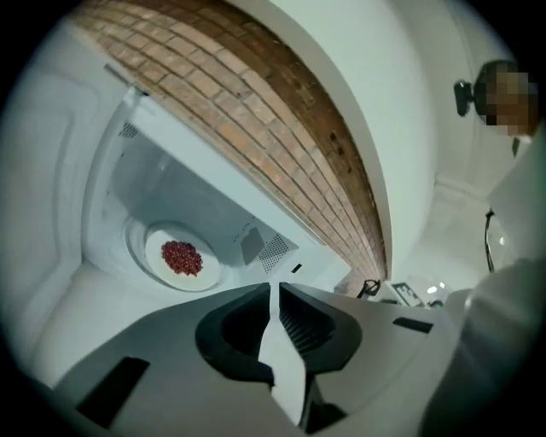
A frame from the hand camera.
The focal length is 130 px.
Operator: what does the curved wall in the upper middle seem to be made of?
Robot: brown bricks
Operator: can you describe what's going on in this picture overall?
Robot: a gripper with dark fingertips is in front of an open white microwave that has some food inside. there's a brick surface behind it, and someone with their face blurred out is off to the right. the view is rounded and warped, like it was shot through a fisheye lens.
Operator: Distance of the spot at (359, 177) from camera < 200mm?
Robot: No
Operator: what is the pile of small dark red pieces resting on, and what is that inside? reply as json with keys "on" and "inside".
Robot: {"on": "white plate", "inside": "microwave"}
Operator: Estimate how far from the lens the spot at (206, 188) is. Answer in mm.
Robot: Approximately 318mm
